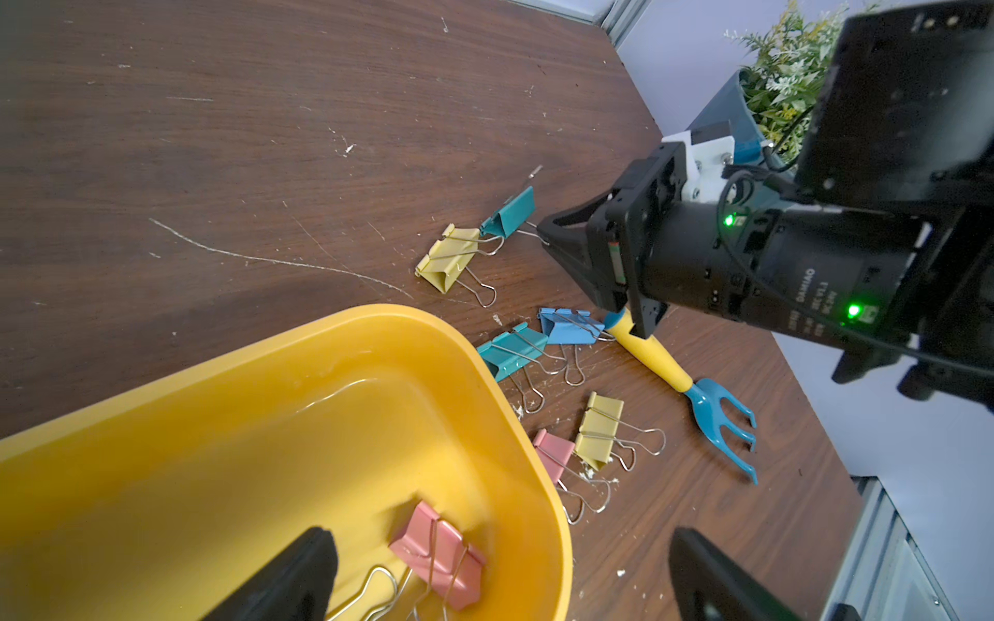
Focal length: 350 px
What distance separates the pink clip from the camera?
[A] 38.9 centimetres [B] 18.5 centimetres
B
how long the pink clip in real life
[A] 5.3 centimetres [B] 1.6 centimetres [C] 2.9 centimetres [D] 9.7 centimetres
A
